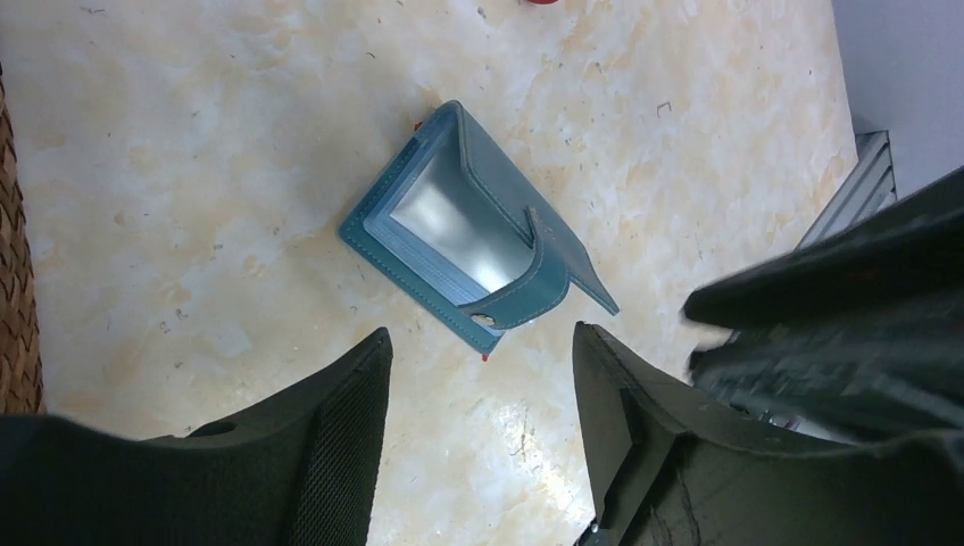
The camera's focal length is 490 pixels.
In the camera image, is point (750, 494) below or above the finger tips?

Below

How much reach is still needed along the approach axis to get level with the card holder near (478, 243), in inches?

2.5 inches

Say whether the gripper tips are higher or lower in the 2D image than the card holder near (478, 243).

Lower

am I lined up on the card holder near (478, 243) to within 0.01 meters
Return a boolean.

False

